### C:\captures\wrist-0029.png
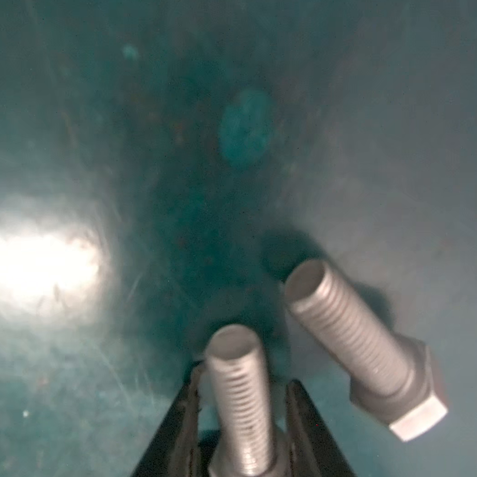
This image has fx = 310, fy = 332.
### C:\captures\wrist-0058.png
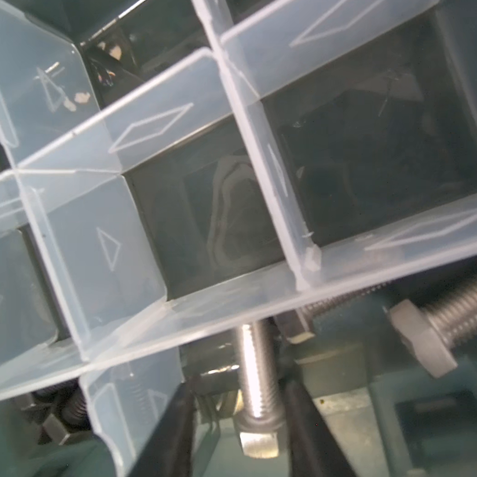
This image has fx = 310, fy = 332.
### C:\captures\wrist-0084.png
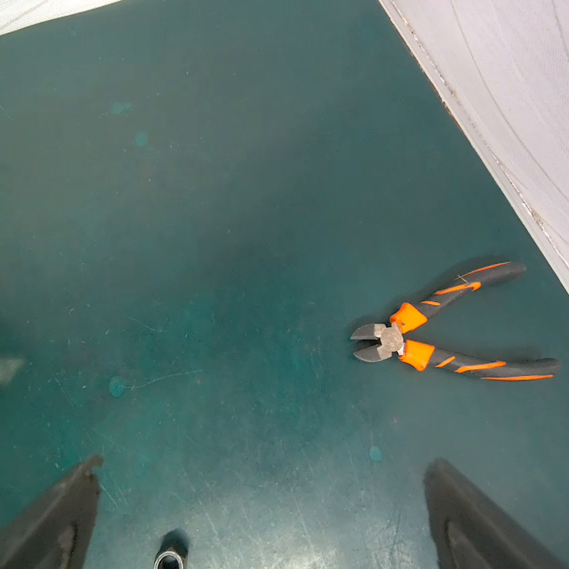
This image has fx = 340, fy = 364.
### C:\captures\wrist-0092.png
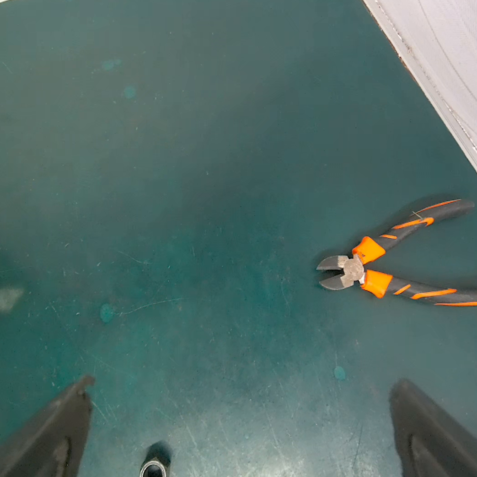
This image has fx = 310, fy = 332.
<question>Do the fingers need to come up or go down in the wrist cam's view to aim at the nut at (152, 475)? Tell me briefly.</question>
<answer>Down.</answer>
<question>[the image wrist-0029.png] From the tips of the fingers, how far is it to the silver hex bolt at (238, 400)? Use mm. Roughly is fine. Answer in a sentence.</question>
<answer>I estimate 14mm.</answer>
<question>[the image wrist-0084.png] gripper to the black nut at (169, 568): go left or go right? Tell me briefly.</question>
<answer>left</answer>
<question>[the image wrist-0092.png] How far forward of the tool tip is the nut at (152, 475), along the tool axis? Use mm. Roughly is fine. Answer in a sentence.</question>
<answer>The nut at (152, 475) is 75mm ahead.</answer>
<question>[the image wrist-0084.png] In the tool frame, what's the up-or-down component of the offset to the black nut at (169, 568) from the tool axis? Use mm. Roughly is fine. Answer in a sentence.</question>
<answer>Shift 188mm down to line up.</answer>
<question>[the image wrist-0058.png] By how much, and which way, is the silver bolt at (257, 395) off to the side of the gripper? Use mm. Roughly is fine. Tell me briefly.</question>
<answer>Just about 8mm right.</answer>
